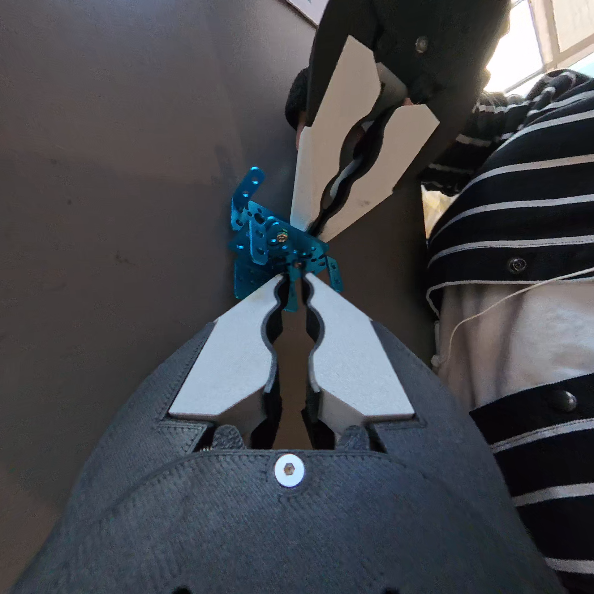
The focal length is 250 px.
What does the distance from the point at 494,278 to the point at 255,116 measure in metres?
0.223

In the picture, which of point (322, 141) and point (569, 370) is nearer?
point (322, 141)

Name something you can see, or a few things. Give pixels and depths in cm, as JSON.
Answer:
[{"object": "dark table", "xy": [128, 161], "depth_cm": 11.4}, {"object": "blue metal bracket assembly", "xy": [273, 244], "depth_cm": 12.9}]

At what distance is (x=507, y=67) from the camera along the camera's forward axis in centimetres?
342.3

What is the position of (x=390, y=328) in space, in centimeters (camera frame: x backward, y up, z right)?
(-23.6, -3.0, 8.9)

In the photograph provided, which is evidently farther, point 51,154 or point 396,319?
point 396,319

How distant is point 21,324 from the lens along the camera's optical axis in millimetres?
87

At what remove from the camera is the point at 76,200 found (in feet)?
0.330

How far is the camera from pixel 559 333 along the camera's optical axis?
0.194m

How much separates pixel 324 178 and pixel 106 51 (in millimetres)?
114

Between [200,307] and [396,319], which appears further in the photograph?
[396,319]

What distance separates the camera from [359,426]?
6.1cm

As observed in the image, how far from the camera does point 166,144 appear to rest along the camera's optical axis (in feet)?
0.412

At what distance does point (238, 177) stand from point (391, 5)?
4.05 inches

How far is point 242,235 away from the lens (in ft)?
0.417

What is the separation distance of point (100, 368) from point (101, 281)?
3.5cm

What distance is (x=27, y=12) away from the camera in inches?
3.85

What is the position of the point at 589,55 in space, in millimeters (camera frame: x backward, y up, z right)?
(-3248, 3151, 3816)
